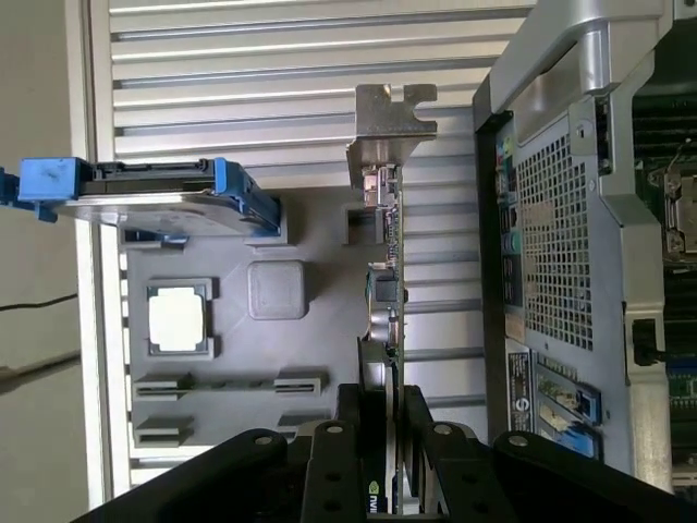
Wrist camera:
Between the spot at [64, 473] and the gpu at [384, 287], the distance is 145.9 centimeters.
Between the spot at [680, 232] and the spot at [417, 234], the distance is 19.7 centimeters.
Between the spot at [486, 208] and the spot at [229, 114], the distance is 22.1 centimeters.
